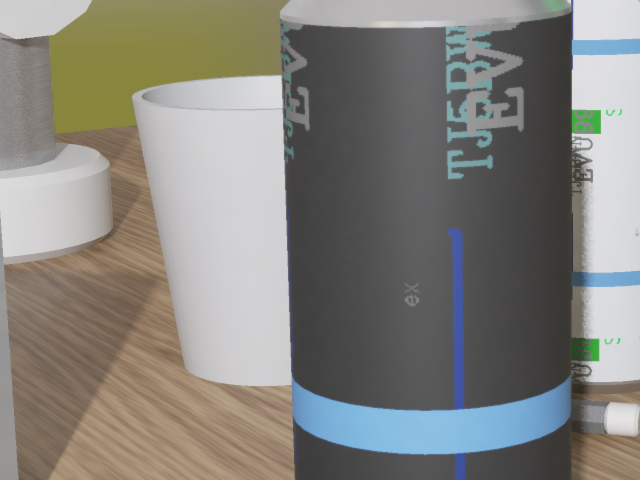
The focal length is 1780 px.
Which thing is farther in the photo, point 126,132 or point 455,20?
point 126,132

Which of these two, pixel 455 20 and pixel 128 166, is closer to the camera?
pixel 455 20

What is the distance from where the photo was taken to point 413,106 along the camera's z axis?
11.87 inches

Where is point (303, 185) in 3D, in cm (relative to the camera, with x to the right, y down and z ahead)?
(-0.3, -1.0, 31.8)

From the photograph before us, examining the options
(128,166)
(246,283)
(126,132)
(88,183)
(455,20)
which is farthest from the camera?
(126,132)

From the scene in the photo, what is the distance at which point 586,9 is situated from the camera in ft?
1.629

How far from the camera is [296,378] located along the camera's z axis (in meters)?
0.331

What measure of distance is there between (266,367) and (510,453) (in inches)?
8.93

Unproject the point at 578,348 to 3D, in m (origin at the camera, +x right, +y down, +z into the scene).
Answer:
(0.075, 0.032, 0.518)

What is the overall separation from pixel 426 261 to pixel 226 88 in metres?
0.288

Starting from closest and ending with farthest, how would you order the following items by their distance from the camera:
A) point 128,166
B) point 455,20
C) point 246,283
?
point 455,20
point 246,283
point 128,166

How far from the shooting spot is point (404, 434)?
0.315 metres

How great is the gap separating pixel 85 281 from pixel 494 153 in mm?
397

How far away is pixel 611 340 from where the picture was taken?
0.516 metres

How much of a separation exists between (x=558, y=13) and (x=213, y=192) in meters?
0.226

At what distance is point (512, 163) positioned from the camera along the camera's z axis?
1.008 feet

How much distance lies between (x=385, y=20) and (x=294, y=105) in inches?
1.04

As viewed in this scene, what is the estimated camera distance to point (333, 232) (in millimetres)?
313

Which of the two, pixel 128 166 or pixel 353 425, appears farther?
pixel 128 166

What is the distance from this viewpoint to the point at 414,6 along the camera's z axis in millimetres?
300

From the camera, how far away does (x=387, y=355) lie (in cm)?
31.2

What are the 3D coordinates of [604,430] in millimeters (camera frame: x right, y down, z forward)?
(78, 52, 485)
